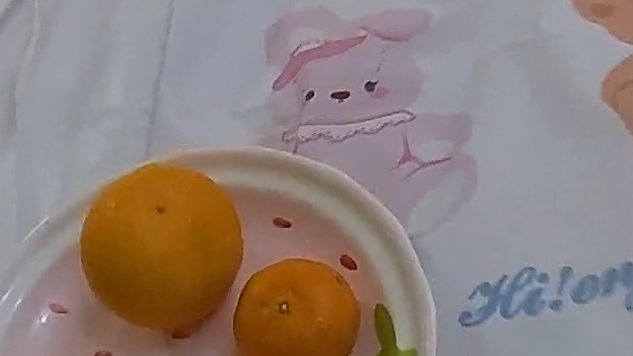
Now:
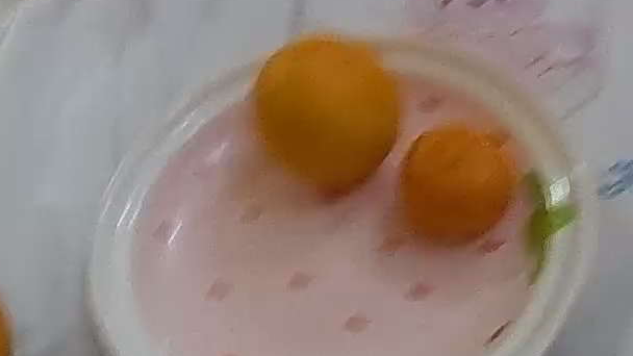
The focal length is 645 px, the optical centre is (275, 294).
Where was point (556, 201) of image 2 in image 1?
[402, 339]
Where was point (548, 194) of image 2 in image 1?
[395, 330]
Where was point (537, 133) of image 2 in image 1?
[388, 257]
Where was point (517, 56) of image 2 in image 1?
[379, 159]
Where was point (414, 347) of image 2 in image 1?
out of view
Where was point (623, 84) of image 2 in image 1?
[496, 185]
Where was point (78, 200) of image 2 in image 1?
out of view
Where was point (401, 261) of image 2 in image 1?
out of view
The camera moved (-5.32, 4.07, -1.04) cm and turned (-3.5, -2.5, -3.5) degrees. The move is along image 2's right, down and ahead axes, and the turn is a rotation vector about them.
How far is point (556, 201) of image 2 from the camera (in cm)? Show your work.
In image 1: (402, 339)
Lens distortion: too large to triangulate
Estimated depth ≈ 22.2 cm
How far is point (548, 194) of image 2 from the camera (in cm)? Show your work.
In image 1: (395, 330)
Lens distortion: too large to triangulate
Estimated depth ≈ 22.6 cm
